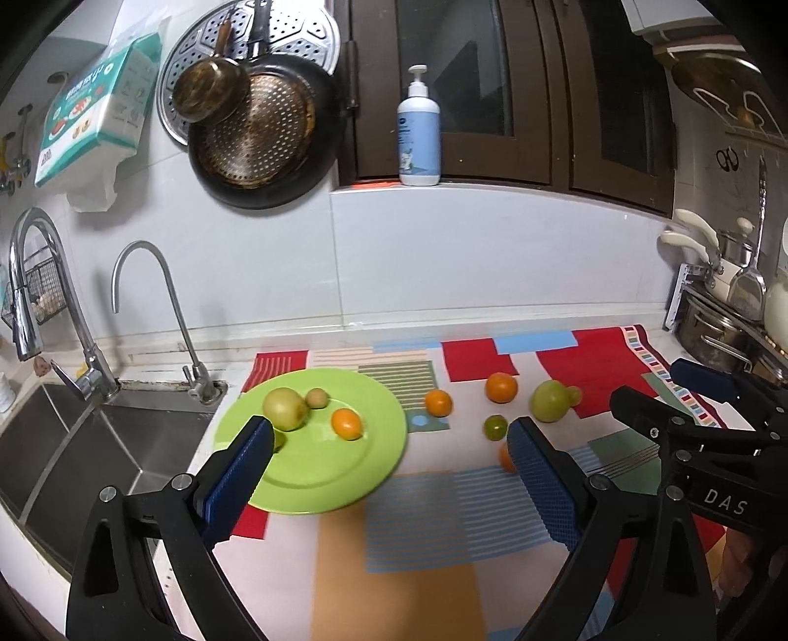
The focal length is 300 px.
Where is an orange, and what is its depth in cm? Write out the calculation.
Position in the image: (502, 386)
Edges: (498, 403), (503, 373)
Size in pixels = √((503 - 498)² + (403 - 373)²) = 30 px
Actual size ≈ 3.7 cm
Distance = focal length × actual size / size in pixels = 300 × 3.7 / 30 = 37.0 cm
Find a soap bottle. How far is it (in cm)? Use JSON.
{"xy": [417, 114], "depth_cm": 32.8}
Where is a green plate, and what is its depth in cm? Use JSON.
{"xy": [318, 473], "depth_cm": 27.7}
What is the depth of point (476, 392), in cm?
38.3
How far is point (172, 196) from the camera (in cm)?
34.3
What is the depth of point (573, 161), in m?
0.41
